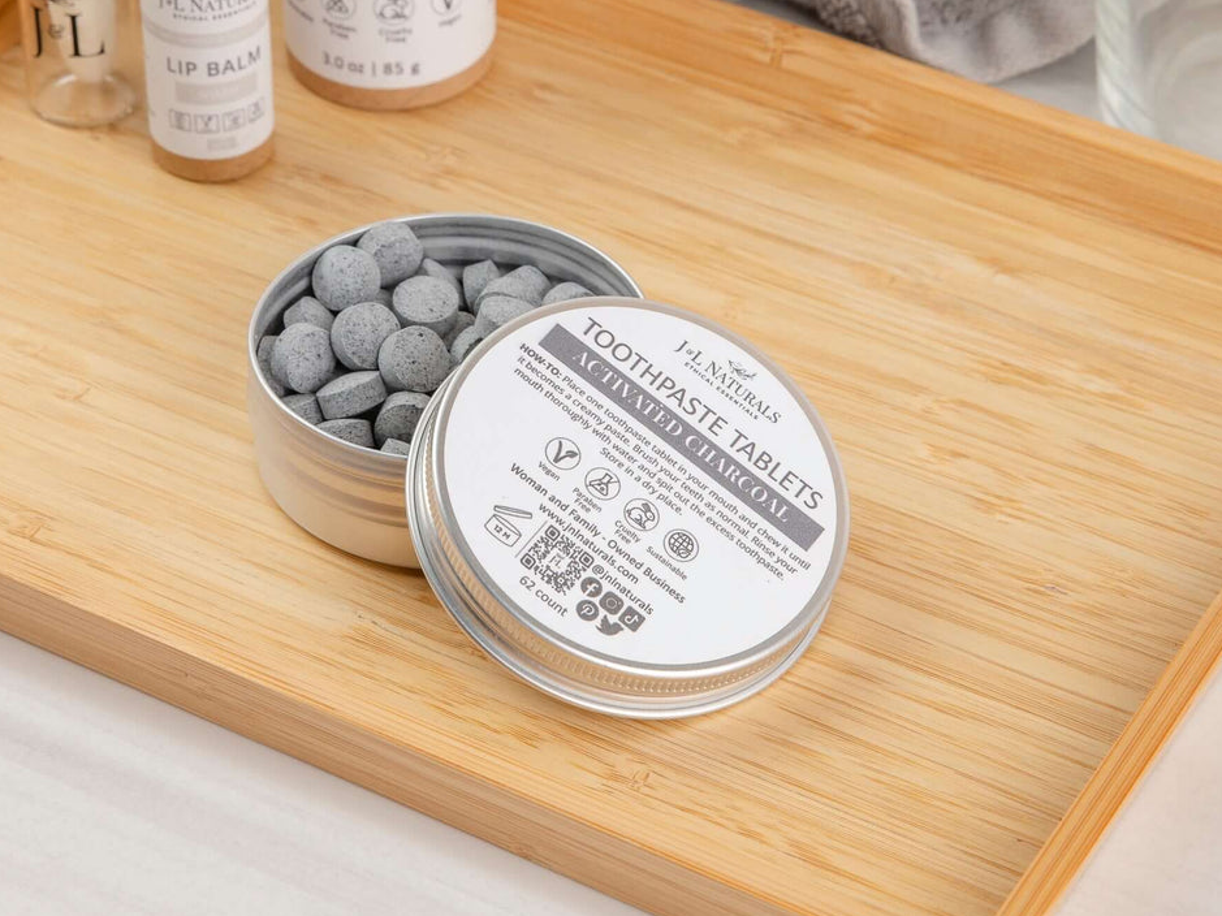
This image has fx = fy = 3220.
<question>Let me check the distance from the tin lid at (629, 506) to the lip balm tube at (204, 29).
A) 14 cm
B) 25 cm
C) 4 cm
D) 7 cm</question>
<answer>A</answer>
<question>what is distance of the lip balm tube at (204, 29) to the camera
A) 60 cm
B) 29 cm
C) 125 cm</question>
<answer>A</answer>
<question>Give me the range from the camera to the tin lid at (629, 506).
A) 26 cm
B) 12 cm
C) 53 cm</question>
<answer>C</answer>
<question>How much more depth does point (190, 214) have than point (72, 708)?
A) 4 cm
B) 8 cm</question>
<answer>B</answer>
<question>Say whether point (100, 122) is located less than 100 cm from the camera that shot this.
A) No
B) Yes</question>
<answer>B</answer>
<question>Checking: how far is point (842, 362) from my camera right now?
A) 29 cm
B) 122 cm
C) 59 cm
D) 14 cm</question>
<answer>C</answer>
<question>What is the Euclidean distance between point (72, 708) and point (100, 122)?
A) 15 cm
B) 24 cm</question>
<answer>A</answer>
